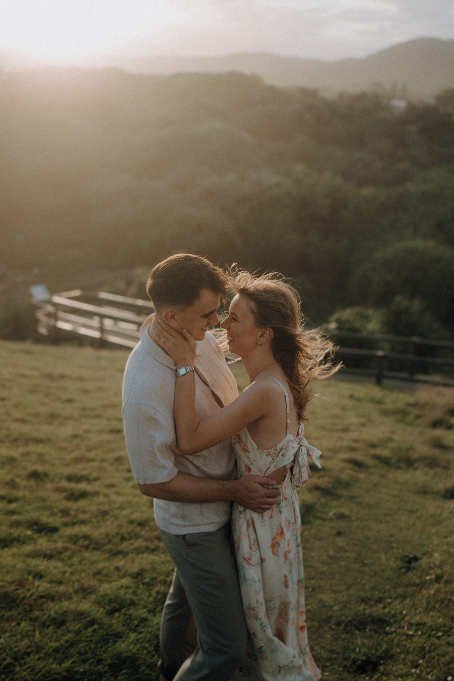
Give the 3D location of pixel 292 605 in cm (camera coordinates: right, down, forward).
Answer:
(29, 116, 207)

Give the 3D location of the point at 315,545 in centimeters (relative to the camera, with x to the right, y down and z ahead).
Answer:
(69, 159, 366)

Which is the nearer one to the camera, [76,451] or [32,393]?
[76,451]

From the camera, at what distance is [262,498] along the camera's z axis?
6.30 ft

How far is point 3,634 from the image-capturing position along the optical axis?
2.57 m

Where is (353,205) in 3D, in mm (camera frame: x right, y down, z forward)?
(10060, -10691, 37438)

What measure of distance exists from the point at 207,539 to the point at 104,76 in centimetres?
7680

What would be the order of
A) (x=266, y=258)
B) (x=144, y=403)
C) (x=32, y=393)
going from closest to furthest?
(x=144, y=403) → (x=32, y=393) → (x=266, y=258)

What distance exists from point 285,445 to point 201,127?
49.9 metres

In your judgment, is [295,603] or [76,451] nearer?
[295,603]

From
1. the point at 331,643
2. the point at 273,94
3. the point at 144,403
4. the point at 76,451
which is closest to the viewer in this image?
the point at 144,403

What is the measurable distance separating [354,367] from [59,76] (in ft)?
208

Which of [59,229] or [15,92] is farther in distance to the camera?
[15,92]

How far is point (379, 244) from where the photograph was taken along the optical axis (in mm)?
33375

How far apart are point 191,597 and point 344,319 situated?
12003 millimetres

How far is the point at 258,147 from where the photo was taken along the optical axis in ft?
169

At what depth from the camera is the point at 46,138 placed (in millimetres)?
43406

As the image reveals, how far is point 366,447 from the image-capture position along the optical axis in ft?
18.5

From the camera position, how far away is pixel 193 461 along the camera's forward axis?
1943 millimetres

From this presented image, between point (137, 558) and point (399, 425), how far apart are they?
463 centimetres

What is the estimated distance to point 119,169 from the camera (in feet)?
142

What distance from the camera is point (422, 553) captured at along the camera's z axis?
3607mm

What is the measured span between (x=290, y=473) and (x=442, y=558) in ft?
7.05
